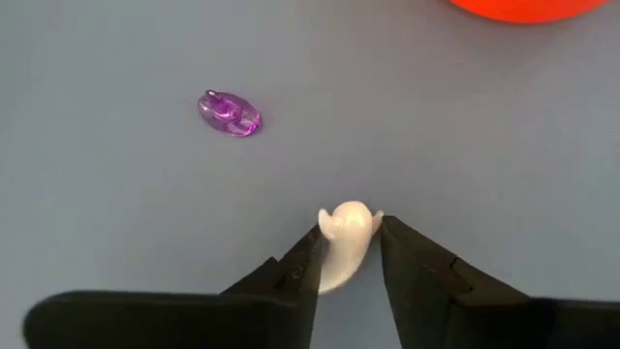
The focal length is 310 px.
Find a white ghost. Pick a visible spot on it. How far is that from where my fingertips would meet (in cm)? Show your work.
Where the fingertips would meet: at (341, 232), depth ≈ 11.0 cm
White ghost: at (346, 240), depth ≈ 9.9 cm
Forward = object depth - fingertip depth = 9.9 - 11.0 = -1.1 cm
Right of the fingertips ≈ 0.0 cm
Down from the fingertips ≈ 0.1 cm
Distance = √(forward² + right² + down²) = √((-1.1)² + 0.0² + 0.1²) = 1.1 cm
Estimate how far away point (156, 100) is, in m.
0.115
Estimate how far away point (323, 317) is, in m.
0.105
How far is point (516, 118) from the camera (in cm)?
11.1
